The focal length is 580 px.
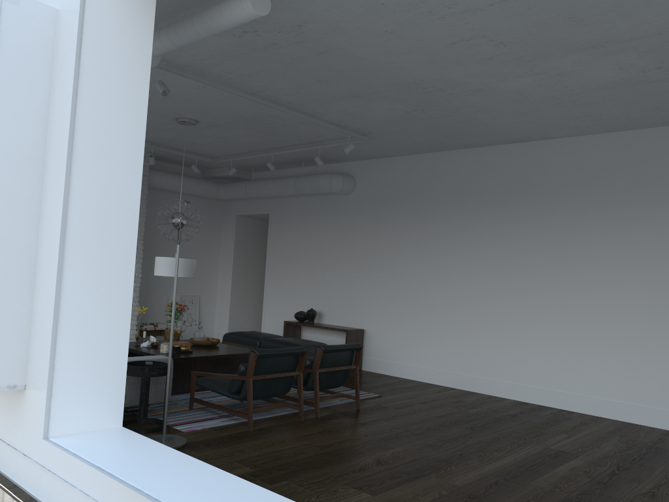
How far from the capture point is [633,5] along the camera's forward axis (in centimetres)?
372

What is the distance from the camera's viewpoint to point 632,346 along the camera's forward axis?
6.33 metres

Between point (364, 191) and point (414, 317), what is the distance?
213 centimetres

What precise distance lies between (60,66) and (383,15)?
85.1 inches

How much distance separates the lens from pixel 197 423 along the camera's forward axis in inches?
201

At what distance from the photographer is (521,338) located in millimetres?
7163

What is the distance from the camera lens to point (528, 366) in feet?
23.2

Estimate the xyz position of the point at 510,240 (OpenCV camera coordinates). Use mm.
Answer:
(2234, -128, 7351)

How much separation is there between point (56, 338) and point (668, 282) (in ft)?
19.6

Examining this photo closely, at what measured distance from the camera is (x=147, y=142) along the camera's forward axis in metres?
8.74

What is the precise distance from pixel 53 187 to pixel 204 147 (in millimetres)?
5520

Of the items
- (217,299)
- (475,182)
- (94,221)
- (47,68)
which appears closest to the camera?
(94,221)

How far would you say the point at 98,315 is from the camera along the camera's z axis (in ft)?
8.71

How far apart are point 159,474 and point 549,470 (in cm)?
332

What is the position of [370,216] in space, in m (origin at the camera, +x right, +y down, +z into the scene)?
(0.55, -0.54, 8.90)

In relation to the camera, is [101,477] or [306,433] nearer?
[101,477]

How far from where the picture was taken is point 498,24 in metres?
4.11

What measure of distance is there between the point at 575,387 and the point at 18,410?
18.7 ft

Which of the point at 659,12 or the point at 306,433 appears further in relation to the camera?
the point at 306,433

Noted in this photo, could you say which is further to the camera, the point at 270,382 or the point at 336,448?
the point at 270,382

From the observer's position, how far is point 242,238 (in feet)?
36.8

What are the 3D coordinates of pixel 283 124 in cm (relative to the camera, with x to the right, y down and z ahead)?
(-63, -157, 721)

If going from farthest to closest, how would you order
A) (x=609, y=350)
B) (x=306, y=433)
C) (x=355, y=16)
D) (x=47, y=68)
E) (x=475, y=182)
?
(x=475, y=182)
(x=609, y=350)
(x=306, y=433)
(x=355, y=16)
(x=47, y=68)
